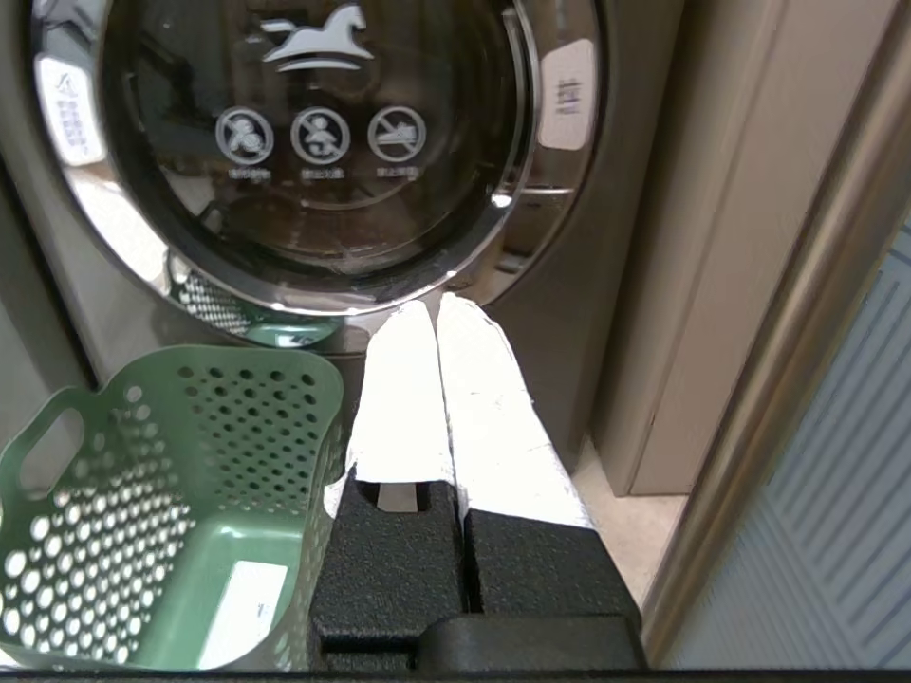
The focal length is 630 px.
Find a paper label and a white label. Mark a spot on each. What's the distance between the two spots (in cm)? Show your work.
Paper label: at (66, 101), depth ~ 57.7 cm
White label: at (568, 64), depth ~ 55.8 cm
Offset in the image plane ~ 46.1 cm
Depth offset = 57.7 - 55.8 = 1.9 cm
Straight-line distance = sqrt(offset in the image plane**2 + depth offset**2) = sqrt(46.1**2 + 1.9**2) = 46.1 cm
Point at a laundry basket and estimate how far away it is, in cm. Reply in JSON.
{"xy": [147, 565], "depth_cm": 77.7}
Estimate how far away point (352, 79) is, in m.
0.57
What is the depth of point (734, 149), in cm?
59.0
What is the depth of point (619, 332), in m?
0.83
